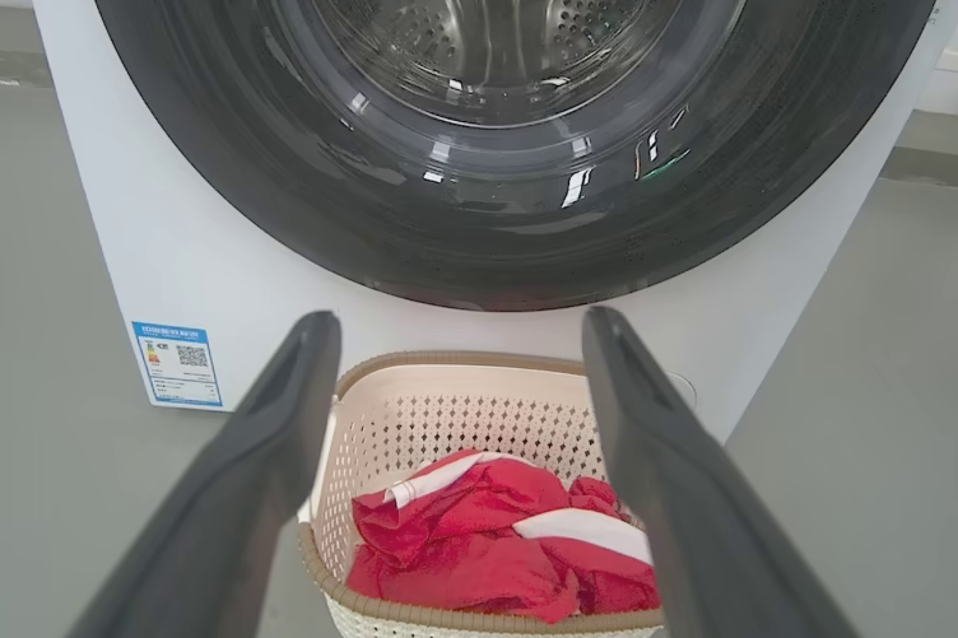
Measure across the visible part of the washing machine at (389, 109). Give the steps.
Physical size ≈ 55.7 cm
Edges: (61, 109), (910, 109)
Size in the image = 910 - 61 = 849 px
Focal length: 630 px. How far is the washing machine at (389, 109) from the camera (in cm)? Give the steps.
Distance = focal length * physical size / size in the image = 630 * 55.7 / 849 = 41.3 cm
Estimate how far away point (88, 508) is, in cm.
50.8
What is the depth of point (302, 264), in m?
0.483
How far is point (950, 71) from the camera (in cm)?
132.0
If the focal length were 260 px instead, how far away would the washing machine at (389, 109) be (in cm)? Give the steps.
Distance = focal length * physical size / size in the image = 260 * 55.7 / 849 = 17.1 cm
